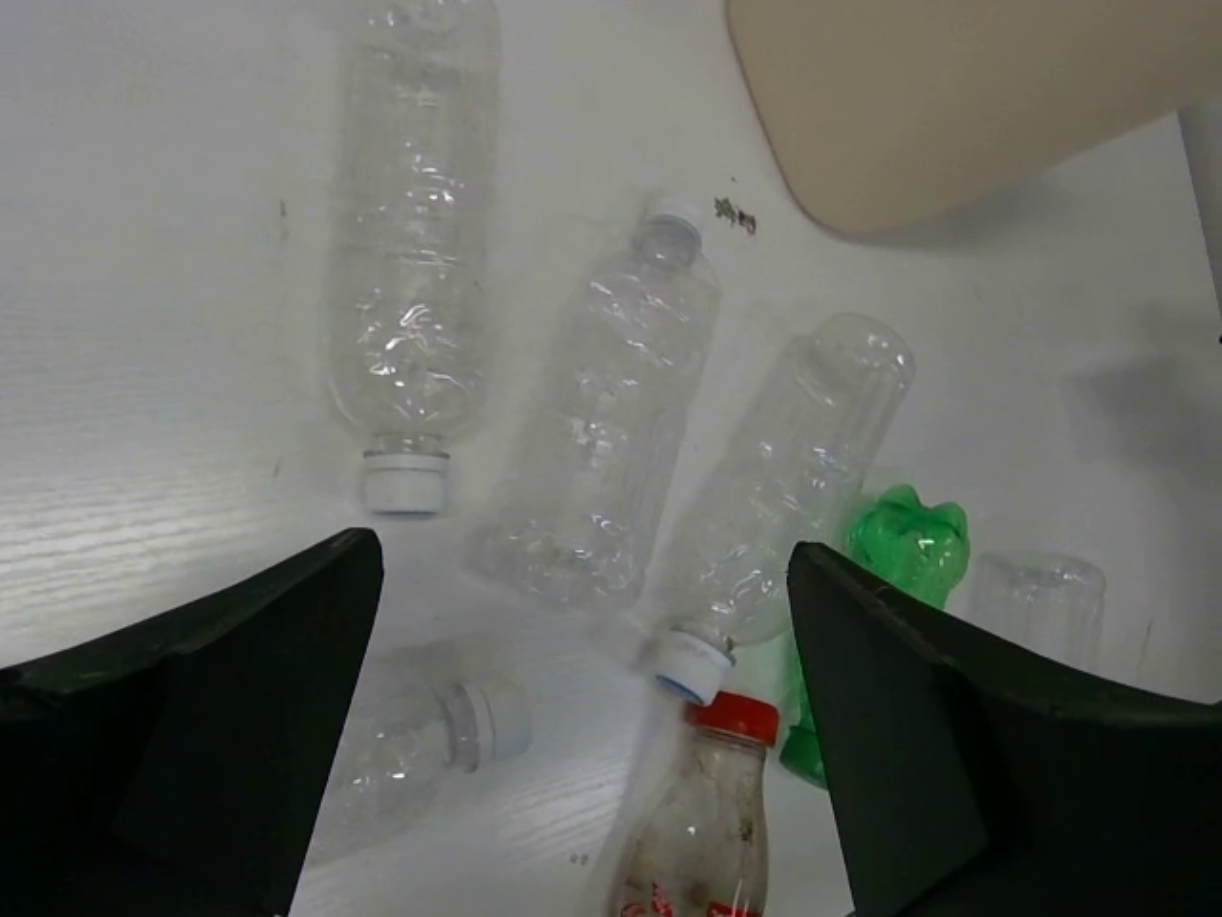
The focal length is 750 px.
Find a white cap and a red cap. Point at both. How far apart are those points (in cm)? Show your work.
White cap: at (690, 663), depth ≈ 32.4 cm
Red cap: at (736, 715), depth ≈ 33.9 cm
Offset across the image ≈ 3.5 cm
Depth offset = 33.9 − 32.4 = 1.5 cm
Straight-line distance = √(offset across the image² + depth offset²) = √(3.5² + 1.5²) = 3.8 cm
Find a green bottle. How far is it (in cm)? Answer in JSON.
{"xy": [909, 543], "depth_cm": 38.9}
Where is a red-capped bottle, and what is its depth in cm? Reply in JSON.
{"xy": [697, 860], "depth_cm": 31.7}
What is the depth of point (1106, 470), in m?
0.560
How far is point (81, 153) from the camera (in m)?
0.272
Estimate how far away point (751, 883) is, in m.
0.311
